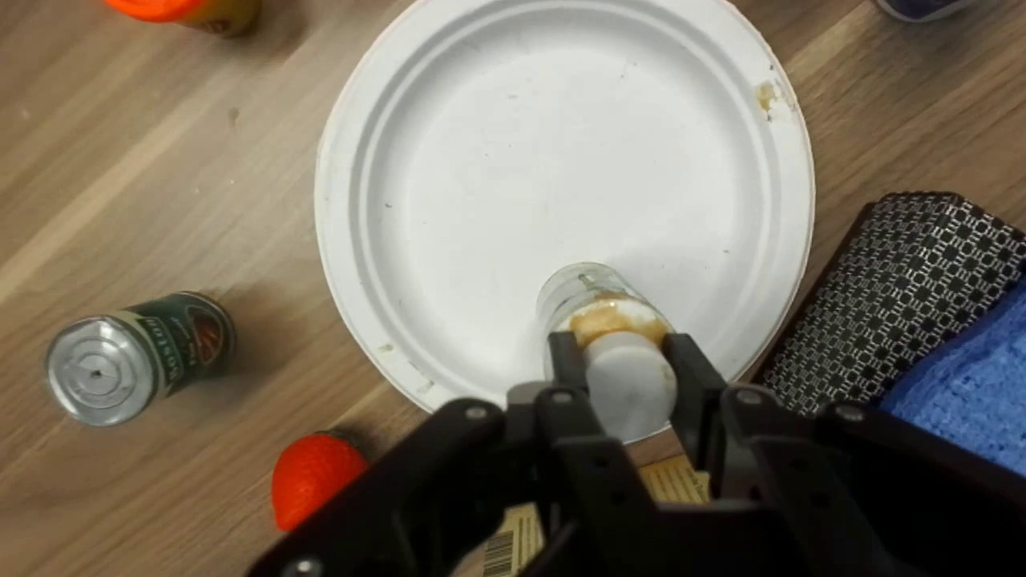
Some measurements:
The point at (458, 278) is 0mm above the tabletop.
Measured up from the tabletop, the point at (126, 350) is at 65mm.
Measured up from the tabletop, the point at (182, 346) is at 43mm.
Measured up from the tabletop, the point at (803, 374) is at 40mm.
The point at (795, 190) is 19mm above the tabletop.
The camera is 279mm above the tabletop.
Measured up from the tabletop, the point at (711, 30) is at 23mm.
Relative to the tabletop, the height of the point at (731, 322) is 17mm.
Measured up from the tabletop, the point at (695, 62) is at 15mm.
